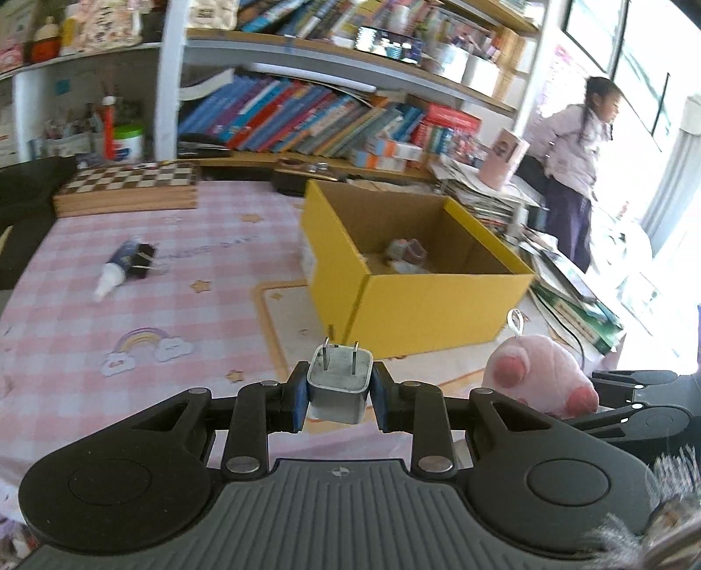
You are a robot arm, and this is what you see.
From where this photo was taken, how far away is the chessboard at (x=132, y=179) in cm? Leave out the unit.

48.6

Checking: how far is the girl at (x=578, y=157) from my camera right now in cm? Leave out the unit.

98.3

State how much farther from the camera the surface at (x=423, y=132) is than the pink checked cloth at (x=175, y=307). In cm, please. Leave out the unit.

48.7

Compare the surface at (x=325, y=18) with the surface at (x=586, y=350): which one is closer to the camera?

surface at (x=586, y=350)

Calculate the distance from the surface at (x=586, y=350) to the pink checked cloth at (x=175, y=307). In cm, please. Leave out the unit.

64.6

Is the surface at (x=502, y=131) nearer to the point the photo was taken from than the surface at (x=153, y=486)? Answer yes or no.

no

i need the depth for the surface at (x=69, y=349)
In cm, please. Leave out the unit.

25.9

